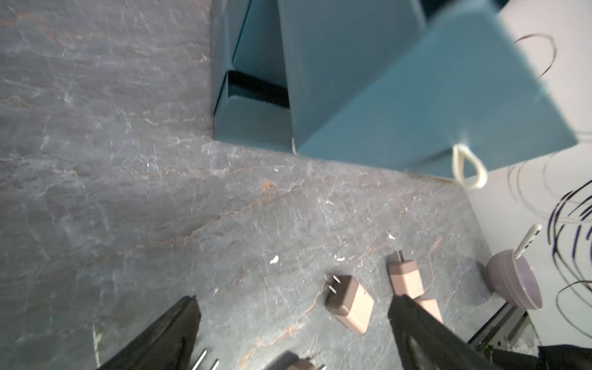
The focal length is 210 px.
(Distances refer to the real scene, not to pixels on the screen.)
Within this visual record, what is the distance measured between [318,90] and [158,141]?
0.635ft

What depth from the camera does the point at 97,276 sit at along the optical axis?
153 millimetres

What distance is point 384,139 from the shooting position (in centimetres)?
8.9

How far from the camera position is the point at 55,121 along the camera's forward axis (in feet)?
0.557

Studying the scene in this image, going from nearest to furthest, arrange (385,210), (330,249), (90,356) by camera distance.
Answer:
(90,356) → (330,249) → (385,210)

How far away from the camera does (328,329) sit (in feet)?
0.772

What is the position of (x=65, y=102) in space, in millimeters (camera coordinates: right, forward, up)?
(-196, 177, 68)

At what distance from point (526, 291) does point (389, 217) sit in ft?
1.102

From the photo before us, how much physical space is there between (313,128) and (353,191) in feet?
0.898

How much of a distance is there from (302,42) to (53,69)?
23.7cm

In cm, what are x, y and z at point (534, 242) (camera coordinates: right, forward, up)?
(61.2, 52.4, -13.1)

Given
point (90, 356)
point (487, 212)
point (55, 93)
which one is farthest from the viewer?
point (487, 212)

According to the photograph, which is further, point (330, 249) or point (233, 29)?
point (330, 249)

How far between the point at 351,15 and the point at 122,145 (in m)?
0.215

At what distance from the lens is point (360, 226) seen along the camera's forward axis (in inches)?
12.53

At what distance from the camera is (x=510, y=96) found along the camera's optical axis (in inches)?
2.74

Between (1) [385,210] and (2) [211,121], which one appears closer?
(2) [211,121]

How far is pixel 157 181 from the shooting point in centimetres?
19.4

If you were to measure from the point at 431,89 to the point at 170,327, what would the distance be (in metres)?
0.116

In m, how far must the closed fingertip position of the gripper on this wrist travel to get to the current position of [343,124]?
0.077

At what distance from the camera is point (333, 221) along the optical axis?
29.3 centimetres

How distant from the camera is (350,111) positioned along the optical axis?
0.068 metres

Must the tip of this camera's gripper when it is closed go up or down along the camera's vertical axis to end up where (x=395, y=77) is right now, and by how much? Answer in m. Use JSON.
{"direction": "up", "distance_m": 0.078}

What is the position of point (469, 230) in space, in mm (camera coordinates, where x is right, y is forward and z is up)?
(446, 523, -102)

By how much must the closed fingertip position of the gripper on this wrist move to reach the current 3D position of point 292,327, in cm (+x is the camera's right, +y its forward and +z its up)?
(-0.1, 12.0, -8.6)

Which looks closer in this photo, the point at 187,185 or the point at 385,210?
the point at 187,185

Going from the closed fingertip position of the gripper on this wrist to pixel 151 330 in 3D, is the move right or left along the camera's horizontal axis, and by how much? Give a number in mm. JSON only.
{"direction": "left", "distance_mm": 49}
